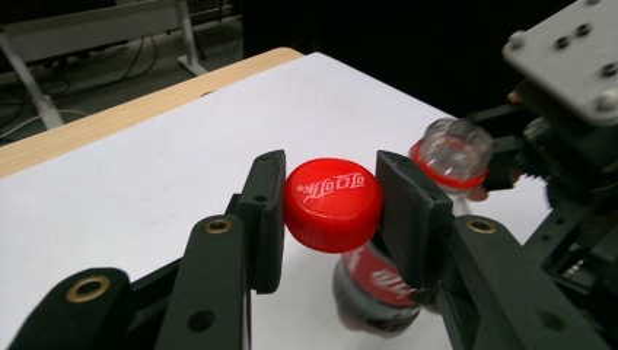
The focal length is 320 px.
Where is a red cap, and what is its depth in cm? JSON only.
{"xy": [333, 191], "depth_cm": 9.5}
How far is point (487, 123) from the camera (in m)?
0.18
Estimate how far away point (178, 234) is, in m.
0.34
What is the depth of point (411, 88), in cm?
103.3
